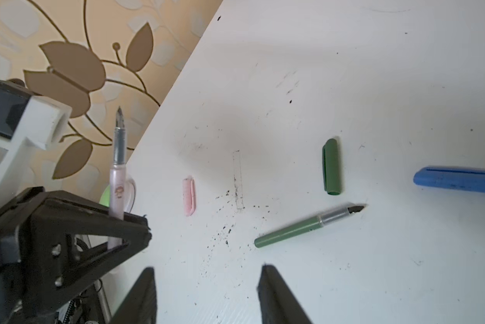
[request] To grab the blue cap seen at (475, 180) from the side while staying clear of the green cap seen at (331, 164), approach from its right or left side, camera's view?
[reply] right
[request] With a horizontal ruler's zero at the left edge of the photo, which has the smaller reading, the blue cap seen at (475, 180) or the green cap seen at (331, 164)?
[reply] the green cap
